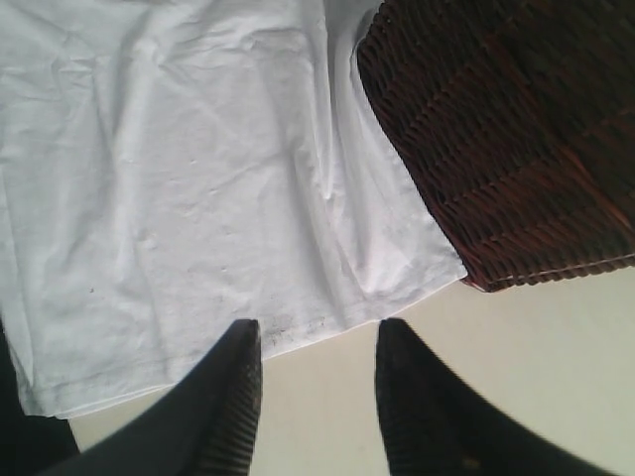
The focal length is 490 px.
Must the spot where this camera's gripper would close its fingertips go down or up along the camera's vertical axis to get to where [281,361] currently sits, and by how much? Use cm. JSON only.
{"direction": "down", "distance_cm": 9.0}

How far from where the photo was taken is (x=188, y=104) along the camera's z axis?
1.508 ft

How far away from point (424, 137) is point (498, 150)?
0.086 m

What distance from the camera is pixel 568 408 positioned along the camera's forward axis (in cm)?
47.9

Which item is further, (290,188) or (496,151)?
(290,188)

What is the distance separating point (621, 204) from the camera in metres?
0.298

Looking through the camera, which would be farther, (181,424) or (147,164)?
(147,164)

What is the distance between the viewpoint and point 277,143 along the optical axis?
472 mm

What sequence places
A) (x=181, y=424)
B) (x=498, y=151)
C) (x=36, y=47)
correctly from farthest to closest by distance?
(x=36, y=47) → (x=498, y=151) → (x=181, y=424)

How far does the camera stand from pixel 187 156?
44.9 cm

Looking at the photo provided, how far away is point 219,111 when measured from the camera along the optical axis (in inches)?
18.33

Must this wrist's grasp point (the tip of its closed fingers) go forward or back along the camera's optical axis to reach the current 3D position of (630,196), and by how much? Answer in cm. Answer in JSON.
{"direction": "forward", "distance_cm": 17.0}

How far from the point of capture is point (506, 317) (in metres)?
0.486

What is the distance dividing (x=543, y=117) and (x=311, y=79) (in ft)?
0.806

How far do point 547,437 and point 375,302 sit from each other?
0.207 m

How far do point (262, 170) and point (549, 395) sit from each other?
1.153 feet

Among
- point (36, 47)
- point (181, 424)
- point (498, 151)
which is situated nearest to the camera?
point (181, 424)

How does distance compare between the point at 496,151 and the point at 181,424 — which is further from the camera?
the point at 496,151

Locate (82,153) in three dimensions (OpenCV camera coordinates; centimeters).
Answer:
(-20.2, -5.7, 42.7)

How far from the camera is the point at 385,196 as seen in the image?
0.484m

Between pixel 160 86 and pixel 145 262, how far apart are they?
16.4 centimetres

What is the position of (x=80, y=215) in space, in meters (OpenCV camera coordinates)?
(-0.198, -0.003, 0.415)

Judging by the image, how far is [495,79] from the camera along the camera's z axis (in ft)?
1.092

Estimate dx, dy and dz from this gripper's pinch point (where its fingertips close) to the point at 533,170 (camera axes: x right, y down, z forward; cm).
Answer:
(15.0, -6.8, 22.3)

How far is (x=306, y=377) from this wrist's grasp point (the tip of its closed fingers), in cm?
32.3

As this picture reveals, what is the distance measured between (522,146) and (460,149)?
0.214 feet

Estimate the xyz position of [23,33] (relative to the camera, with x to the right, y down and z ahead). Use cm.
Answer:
(-25.8, -16.4, 43.6)
